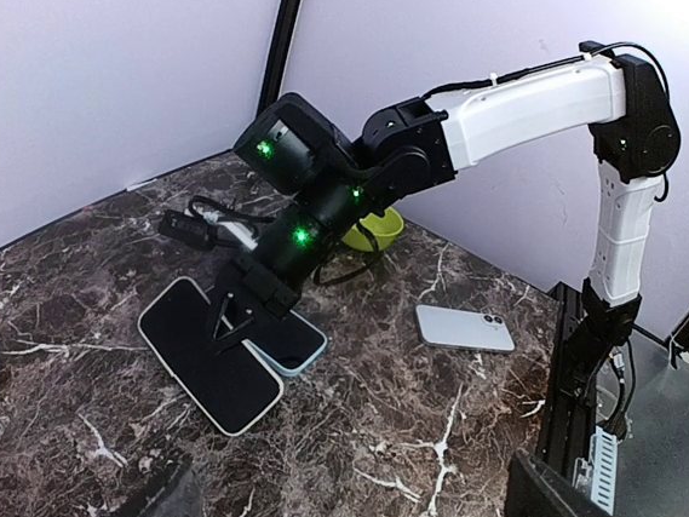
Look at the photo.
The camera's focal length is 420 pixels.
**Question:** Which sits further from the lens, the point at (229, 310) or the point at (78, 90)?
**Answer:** the point at (78, 90)

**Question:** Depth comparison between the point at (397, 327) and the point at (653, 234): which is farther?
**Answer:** the point at (653, 234)

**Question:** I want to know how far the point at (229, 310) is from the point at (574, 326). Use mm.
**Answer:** 563 mm

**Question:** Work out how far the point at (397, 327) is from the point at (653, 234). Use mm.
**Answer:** 526 mm

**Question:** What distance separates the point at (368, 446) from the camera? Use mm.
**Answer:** 383 mm

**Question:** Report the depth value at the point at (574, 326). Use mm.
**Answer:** 623 mm

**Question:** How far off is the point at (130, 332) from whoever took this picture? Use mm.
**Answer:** 412 mm

